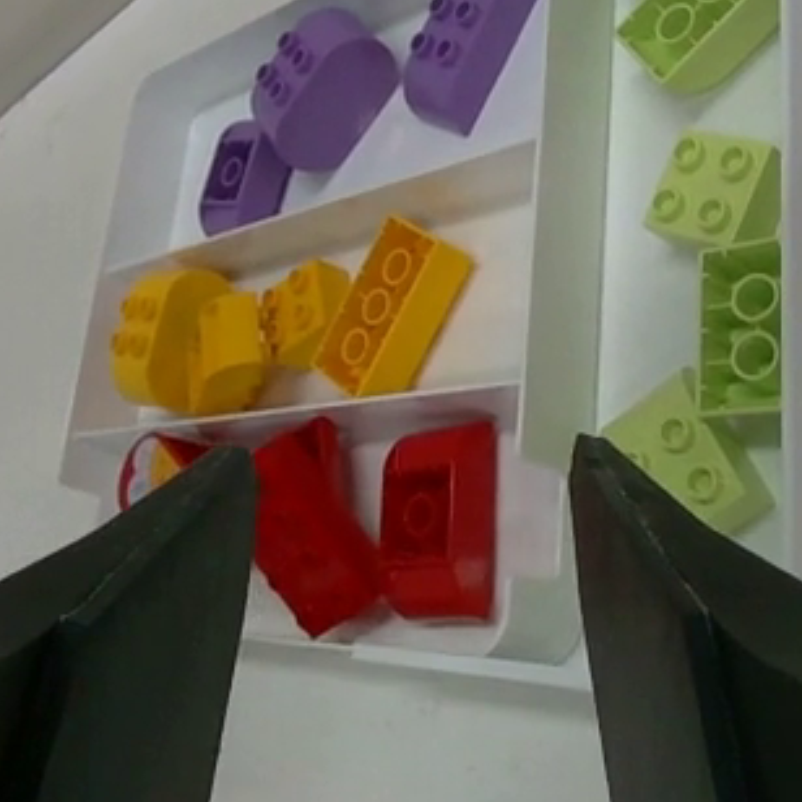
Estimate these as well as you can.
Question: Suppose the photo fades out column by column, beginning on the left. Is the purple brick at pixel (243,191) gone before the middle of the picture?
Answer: yes

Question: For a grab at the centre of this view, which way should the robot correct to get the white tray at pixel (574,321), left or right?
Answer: right

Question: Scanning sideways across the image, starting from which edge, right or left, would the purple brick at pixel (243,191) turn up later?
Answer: right

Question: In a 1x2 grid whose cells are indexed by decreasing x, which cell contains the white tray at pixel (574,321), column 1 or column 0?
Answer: column 0

